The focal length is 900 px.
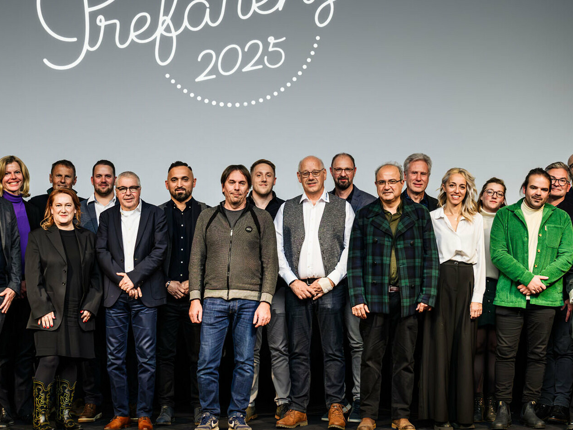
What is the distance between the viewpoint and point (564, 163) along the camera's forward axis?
19.2 ft

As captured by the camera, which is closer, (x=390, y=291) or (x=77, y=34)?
(x=390, y=291)

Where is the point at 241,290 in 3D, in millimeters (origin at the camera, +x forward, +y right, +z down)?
(4787, -239, 398)

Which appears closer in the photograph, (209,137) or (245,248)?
(245,248)

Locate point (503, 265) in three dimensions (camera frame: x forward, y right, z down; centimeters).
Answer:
(484, 116, 27)

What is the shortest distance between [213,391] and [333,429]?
0.67m

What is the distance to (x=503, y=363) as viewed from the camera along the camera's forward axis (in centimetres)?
495

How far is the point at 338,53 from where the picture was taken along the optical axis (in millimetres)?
6281

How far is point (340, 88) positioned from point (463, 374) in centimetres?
229

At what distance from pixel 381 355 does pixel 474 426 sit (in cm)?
65

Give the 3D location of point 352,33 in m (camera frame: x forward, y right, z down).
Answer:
(6.29, 0.46, -1.28)

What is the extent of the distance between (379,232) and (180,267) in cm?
115

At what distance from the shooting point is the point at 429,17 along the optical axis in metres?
6.30

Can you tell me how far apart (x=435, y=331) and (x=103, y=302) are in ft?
5.96

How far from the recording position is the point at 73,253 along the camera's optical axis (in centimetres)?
490

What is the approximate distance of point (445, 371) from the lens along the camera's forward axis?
192 inches

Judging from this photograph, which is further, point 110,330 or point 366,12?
point 366,12

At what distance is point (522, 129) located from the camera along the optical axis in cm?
630

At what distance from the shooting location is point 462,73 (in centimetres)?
631

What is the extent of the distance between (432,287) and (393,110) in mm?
1872

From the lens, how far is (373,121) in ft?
20.6
